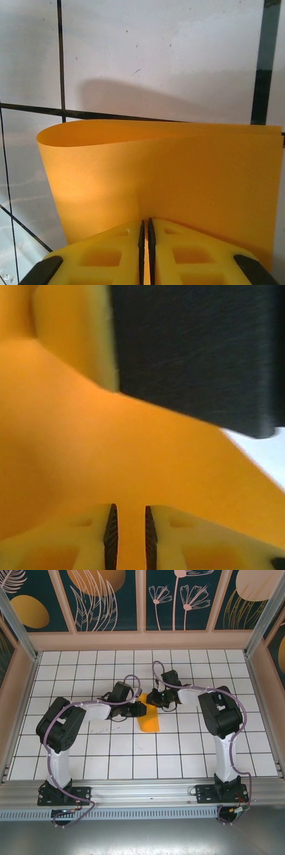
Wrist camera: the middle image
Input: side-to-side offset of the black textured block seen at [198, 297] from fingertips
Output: Right: 0.5 inches
